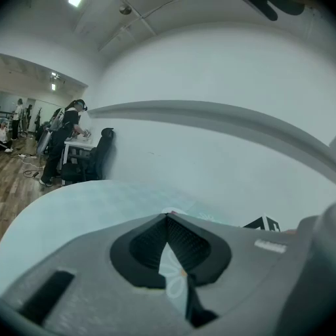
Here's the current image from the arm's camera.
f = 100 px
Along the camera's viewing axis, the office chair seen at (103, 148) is 1270 millimeters out.
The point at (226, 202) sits 693 millimeters from the camera.
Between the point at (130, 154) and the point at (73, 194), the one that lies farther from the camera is the point at (130, 154).
